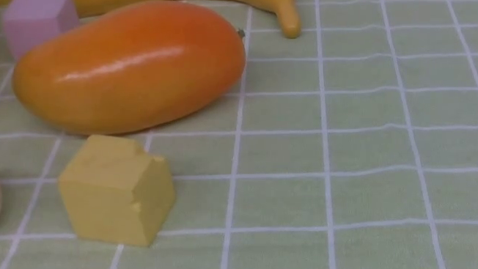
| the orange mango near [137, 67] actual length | 12 centimeters. |
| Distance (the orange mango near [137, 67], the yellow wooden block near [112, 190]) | 9 centimeters. |
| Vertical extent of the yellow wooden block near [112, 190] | 4 centimeters. |
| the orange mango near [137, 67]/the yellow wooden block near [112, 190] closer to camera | The yellow wooden block. |
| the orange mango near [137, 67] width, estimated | 6 centimeters. |
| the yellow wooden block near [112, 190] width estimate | 5 centimeters. |
